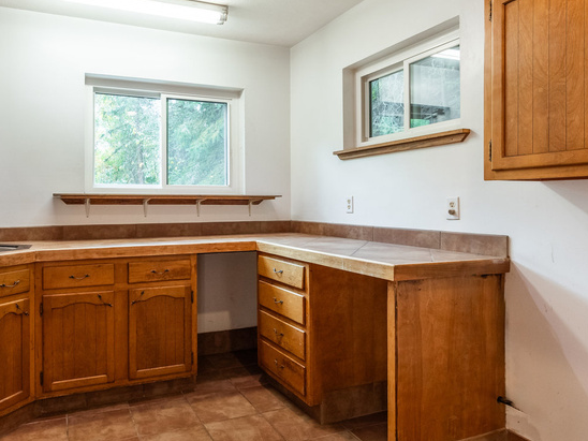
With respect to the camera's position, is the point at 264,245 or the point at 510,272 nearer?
the point at 510,272

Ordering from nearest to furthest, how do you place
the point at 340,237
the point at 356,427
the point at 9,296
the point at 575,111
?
the point at 575,111 → the point at 9,296 → the point at 356,427 → the point at 340,237

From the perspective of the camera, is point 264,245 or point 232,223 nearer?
point 264,245

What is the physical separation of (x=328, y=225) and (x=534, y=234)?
1.39 metres

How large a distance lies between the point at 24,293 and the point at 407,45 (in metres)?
2.53

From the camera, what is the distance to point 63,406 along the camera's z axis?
2267mm

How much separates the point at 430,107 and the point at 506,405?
1.50m

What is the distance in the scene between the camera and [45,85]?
264 cm

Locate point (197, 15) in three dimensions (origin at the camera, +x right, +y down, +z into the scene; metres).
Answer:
(-0.64, -1.33, 2.70)

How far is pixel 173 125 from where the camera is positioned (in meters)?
3.20

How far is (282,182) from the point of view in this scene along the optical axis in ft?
11.9

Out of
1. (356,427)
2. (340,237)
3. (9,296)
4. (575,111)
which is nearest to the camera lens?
(575,111)

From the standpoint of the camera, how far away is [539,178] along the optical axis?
1.69 m

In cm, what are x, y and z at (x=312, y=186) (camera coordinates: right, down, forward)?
(10, -27, 338)

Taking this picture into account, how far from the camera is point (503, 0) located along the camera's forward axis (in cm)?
175

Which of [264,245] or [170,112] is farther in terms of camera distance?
[170,112]

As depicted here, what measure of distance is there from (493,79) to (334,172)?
4.72ft

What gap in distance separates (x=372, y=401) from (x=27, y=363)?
1869 millimetres

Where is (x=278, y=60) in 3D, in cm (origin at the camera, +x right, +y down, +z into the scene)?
(-16, -132, 357)

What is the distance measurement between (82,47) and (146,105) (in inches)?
23.3

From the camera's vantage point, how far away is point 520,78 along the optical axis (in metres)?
1.72

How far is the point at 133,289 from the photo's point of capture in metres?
2.39

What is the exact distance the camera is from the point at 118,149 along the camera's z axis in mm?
2986
